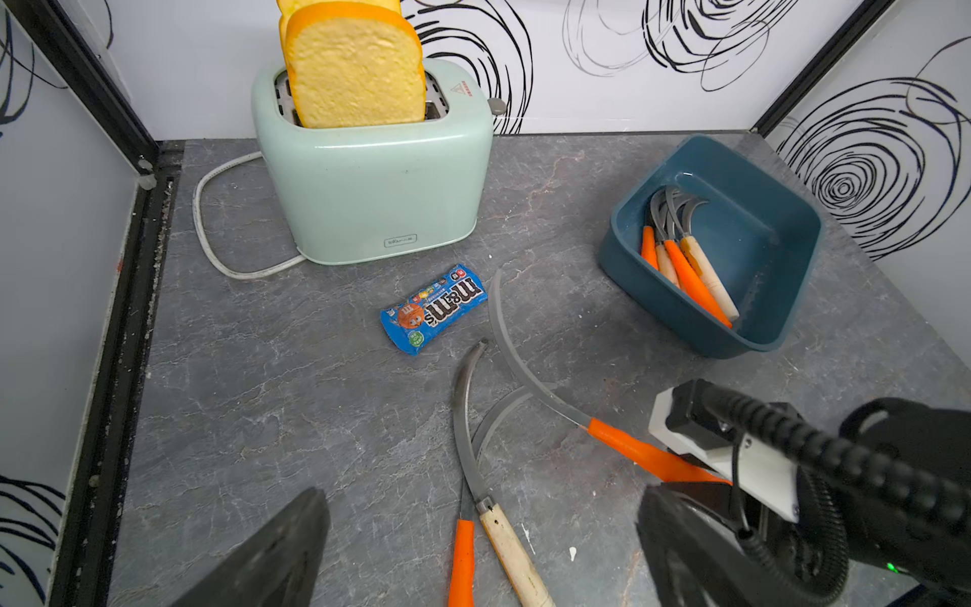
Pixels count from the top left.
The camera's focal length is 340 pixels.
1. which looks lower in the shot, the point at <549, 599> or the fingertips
In the shot, the point at <549, 599> appears lower than the fingertips.
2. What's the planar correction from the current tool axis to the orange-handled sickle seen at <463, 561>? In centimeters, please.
The gripper should go 1.6 cm to the left and 22.6 cm down.
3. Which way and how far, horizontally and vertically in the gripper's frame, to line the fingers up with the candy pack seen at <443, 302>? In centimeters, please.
To line the gripper up with the candy pack seen at <443, 302> in its own frame, it should move 4.6 cm to the left and 9.0 cm down.
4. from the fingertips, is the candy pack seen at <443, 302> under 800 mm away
Yes
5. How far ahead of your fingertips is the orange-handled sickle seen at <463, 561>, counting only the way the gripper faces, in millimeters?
Approx. 105 mm.
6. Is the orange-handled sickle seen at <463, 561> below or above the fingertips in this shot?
In the shot, the orange-handled sickle seen at <463, 561> is below the fingertips.
